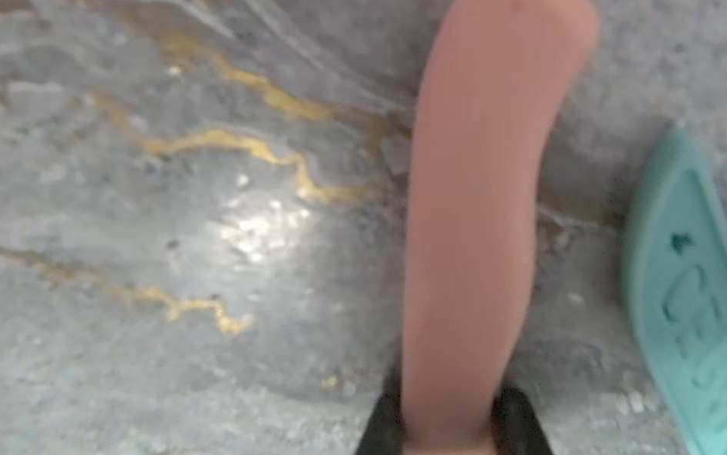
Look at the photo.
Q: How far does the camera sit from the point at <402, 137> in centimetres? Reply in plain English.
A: 7.3 cm, roughly.
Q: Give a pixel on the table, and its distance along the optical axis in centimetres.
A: <61, 175>, 8.4 cm
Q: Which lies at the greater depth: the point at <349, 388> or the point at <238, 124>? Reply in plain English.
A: The farther one is the point at <349, 388>.
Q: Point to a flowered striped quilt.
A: No flowered striped quilt in view, so I can't say.
